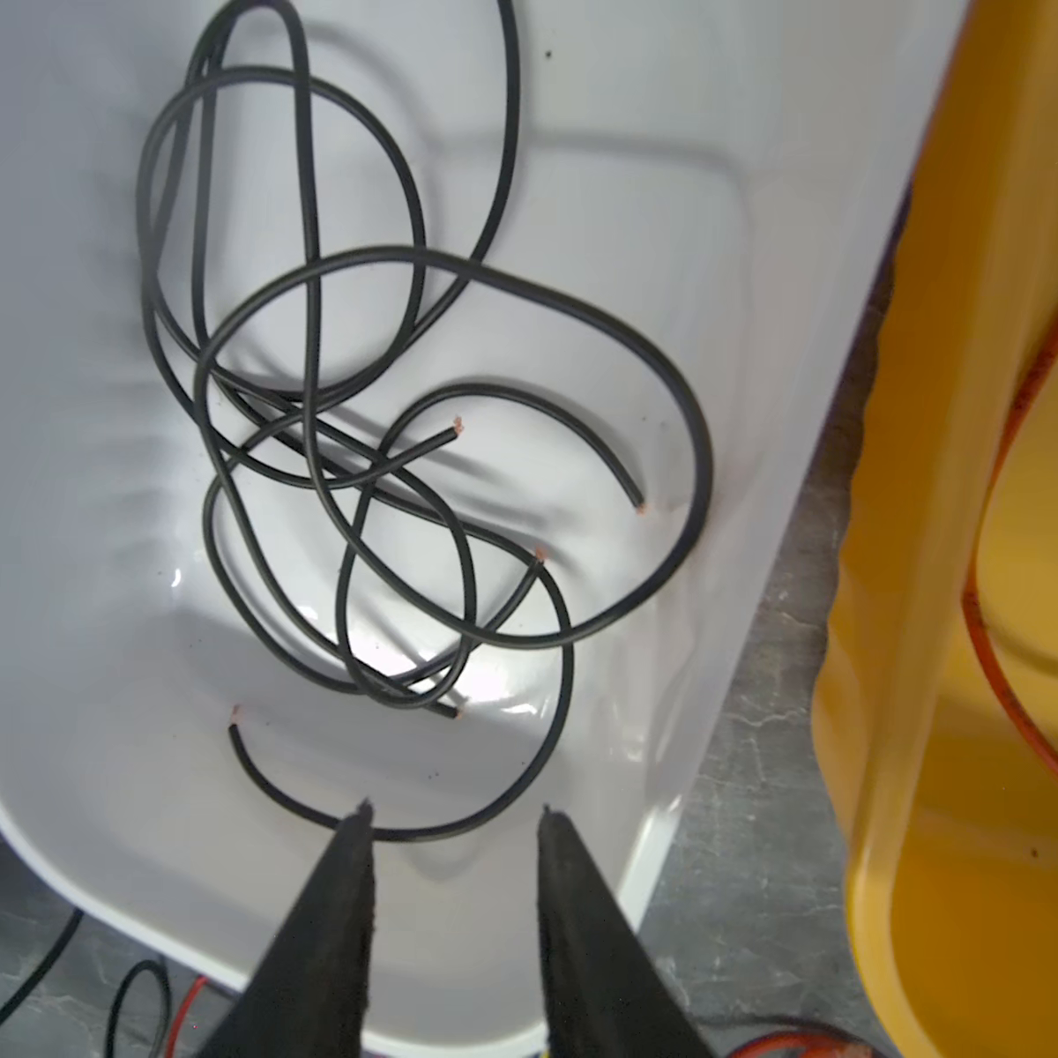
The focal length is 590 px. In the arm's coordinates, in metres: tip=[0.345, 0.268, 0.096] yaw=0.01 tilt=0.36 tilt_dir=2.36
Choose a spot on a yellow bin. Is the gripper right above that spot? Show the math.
Yellow bin: pixel (1035, 938)
Spot straight below the gripper: (519, 637)
Gap right in the picture ≈ 0.117 m
Gap up in the picture ≈ -0.044 m
Picture right, in the arm's axes = (cos(yaw), sin(yaw)) = (cos(0.01), sin(0.01)) = (1.000, 0.010)
Picture up, in the arm's axes = (-sin(yaw), cos(yaw)) = (-0.010, 1.000)
Move = gap right × picture right + gap up × picture up = 0.117 × (1.000, 0.010) + (-0.044) × (-0.010, 1.000) = (0.117, -0.043) m
Target = tip + move = (0.345, 0.268) + (0.117, -0.043) = (0.462, 0.225) m
Length of the move = √(0.117² + (-0.043)²) = 0.125 m
Lined up (within 0.02 m)? 0.125 ≥ 0.02, so no
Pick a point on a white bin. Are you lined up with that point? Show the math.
White bin: pixel (723, 122)
Spot straight below the gripper: (519, 637)
Gap right in the picture ≈ 0.043 m
Gap up in the picture ≈ 0.119 m
Picture right, in the arm's axes = (cos(yaw), sin(yaw)) = (cos(0.01), sin(0.01)) = (1.000, 0.010)
Picture up, in the arm's axes = (-sin(yaw), cos(yaw)) = (-0.010, 1.000)
Move = gap right × picture right + gap up × picture up = 0.043 × (1.000, 0.010) + 0.119 × (-0.010, 1.000) = (0.042, 0.119) m
Target = tip + move = (0.345, 0.268) + (0.042, 0.119) = (0.387, 0.387) m
Length of the move = √(0.042² + 0.119²) = 0.126 m
Lined up (within 0.02 m)? 0.126 ≥ 0.02, so no
